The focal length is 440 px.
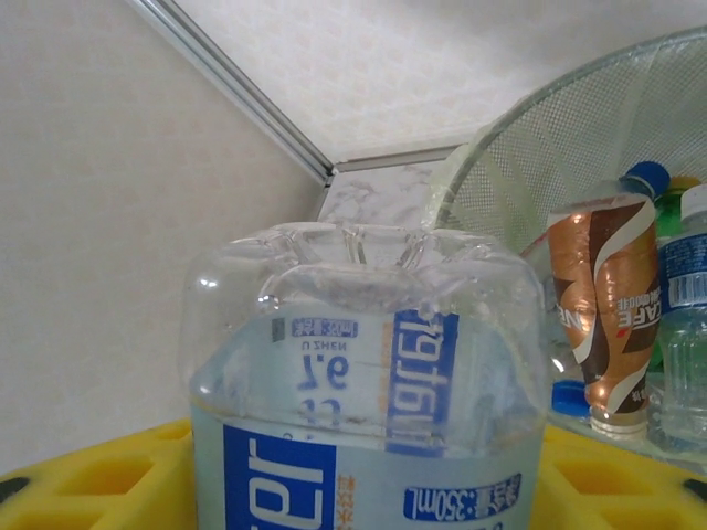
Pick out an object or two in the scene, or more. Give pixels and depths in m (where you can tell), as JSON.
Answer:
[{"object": "clear bottle", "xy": [365, 364]}, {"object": "brown bottle", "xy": [602, 320], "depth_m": 0.260}]

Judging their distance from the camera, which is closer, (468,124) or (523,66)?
(523,66)

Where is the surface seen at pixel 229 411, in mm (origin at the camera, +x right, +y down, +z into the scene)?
(-18, 21, 64)

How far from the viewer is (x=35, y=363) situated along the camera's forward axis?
57.1 centimetres

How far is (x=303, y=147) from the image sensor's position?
2.952ft

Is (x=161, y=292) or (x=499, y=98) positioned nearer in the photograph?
(x=499, y=98)

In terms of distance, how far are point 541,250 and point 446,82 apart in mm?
358

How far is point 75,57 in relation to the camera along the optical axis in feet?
1.94

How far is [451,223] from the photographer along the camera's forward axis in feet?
1.04

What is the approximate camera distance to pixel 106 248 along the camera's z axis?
0.64m

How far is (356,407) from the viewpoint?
61mm

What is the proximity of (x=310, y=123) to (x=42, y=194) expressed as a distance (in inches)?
18.28

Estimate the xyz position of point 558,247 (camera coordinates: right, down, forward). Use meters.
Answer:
(0.129, -0.013, 0.273)

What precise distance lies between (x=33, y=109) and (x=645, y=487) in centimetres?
71.4

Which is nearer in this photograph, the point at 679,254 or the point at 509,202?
the point at 679,254

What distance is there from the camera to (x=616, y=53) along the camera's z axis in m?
0.29

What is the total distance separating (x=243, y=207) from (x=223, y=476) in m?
0.80

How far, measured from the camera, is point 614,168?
0.35m
